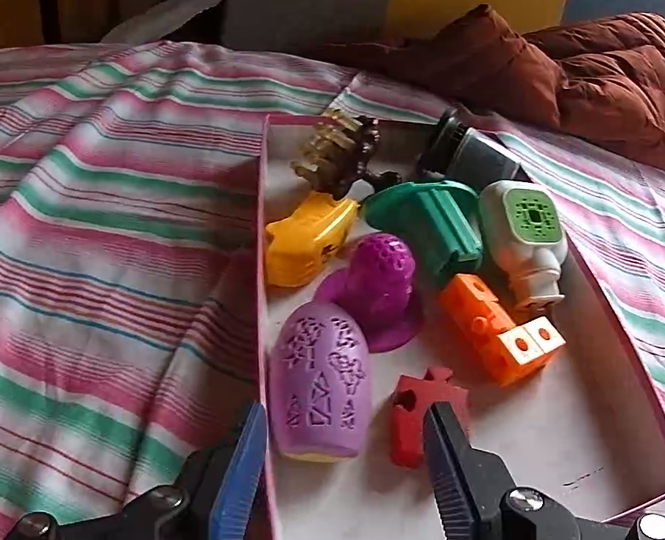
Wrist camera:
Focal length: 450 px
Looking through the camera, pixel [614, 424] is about 19.9 cm away.
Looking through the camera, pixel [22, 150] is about 33.1 cm away.
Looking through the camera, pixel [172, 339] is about 21.8 cm away.
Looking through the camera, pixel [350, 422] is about 16.8 cm away.
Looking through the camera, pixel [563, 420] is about 20.0 cm away.
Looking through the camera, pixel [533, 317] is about 24.7 cm away.
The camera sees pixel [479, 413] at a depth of 20.1 cm.
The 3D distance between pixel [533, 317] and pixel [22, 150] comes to 43.2 cm.
